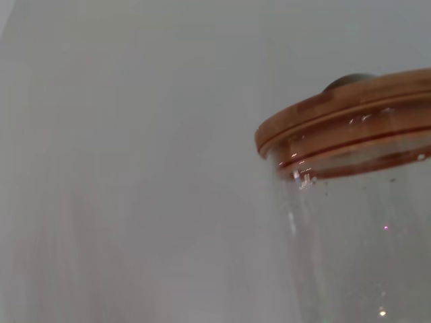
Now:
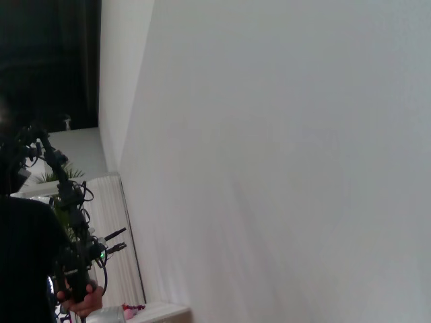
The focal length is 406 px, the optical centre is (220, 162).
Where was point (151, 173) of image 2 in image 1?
out of view
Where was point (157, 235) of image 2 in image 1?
out of view
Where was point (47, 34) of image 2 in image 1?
out of view
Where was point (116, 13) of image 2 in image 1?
out of view
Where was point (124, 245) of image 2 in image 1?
out of view
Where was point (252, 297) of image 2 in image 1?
out of view
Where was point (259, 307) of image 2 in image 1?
out of view
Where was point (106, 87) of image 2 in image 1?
out of view
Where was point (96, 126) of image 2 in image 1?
out of view
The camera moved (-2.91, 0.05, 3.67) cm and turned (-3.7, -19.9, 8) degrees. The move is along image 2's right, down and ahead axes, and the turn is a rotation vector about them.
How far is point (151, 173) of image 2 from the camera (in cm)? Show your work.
Match in image 1: out of view, so can't triangulate
Depth ≈ 238.1 cm
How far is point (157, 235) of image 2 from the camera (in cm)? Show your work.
Match in image 1: out of view, so can't triangulate
Depth ≈ 248.7 cm
